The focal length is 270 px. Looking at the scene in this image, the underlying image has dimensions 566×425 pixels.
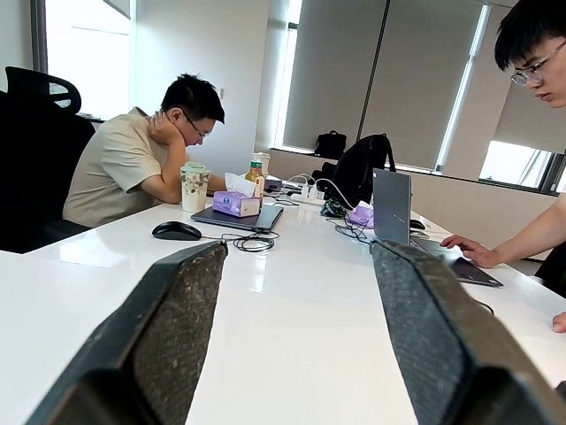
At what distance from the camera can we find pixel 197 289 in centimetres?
7.6

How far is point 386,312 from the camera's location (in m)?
0.088

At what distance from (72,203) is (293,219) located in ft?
2.621

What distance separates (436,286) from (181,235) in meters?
0.640

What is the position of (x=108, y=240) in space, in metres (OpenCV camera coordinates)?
(-0.386, 0.021, 0.567)

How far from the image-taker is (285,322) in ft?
1.321

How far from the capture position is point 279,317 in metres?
0.412

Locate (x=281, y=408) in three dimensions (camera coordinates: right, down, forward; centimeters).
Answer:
(-1.0, 17.9, 27.1)

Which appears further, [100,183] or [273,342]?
[100,183]

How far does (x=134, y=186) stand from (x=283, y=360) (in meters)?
0.826

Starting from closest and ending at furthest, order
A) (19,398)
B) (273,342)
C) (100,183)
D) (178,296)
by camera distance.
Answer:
(178,296) < (19,398) < (273,342) < (100,183)

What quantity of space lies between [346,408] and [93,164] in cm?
107.8

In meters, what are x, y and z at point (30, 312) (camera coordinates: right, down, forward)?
(-0.327, 0.103, 0.333)

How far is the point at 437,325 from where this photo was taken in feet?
0.190

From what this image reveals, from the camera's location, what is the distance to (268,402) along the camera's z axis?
0.275 metres

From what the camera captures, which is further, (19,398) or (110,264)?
(110,264)

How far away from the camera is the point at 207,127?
104.5 cm

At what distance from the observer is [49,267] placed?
434 millimetres

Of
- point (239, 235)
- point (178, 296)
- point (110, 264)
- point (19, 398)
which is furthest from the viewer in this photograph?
point (239, 235)

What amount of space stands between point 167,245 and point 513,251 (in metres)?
0.941

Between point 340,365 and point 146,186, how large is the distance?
2.768 feet

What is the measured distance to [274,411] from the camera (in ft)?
0.877
